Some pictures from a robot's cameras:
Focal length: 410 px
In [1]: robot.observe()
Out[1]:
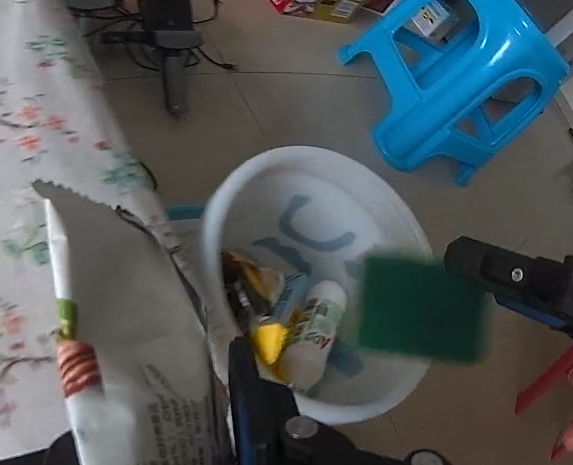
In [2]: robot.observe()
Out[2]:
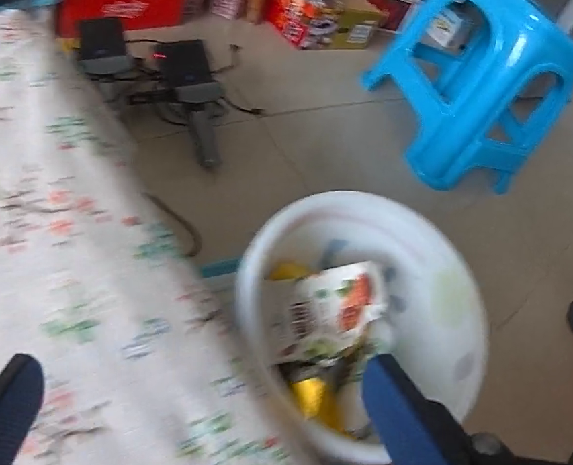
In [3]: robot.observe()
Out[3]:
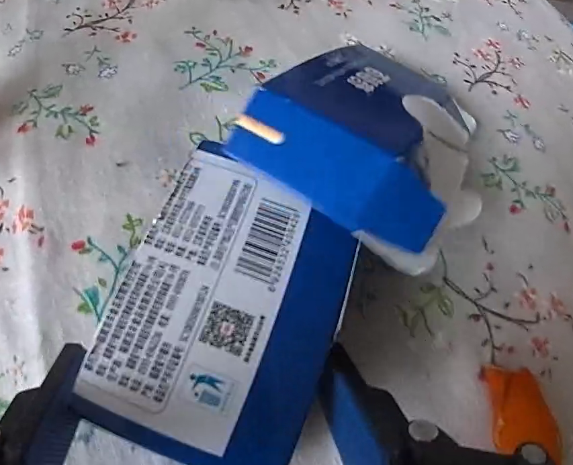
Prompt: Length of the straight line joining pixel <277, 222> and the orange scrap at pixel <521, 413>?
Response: 0.103 metres

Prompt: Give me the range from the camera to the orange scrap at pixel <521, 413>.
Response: 0.111 metres

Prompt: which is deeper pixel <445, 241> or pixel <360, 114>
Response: pixel <445, 241>

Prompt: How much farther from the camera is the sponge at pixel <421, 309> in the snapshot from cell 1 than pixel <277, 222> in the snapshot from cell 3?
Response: 0.063 metres

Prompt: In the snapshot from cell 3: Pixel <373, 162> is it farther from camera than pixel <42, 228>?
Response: no

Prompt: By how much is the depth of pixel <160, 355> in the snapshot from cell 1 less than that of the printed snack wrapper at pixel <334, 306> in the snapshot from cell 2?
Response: 0.223 metres

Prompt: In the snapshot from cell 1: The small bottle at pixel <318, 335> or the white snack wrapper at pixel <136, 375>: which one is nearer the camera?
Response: the white snack wrapper

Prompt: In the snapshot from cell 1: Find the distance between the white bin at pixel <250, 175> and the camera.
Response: 0.262 metres

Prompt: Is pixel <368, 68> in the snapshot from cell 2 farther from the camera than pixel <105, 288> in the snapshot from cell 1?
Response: yes

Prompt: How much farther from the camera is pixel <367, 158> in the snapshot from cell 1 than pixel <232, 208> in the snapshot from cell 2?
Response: 0.221 metres

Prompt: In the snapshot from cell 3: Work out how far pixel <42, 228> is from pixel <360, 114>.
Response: 0.116 metres

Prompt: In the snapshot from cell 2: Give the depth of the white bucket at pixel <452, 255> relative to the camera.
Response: 0.305 metres

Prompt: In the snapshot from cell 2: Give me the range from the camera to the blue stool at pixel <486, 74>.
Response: 0.729 metres

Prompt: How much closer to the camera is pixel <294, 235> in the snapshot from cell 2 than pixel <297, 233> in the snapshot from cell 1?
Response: 0.094 metres

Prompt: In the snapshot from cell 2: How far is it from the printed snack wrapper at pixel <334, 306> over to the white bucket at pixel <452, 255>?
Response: 0.101 metres

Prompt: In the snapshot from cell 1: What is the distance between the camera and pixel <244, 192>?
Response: 0.267 metres

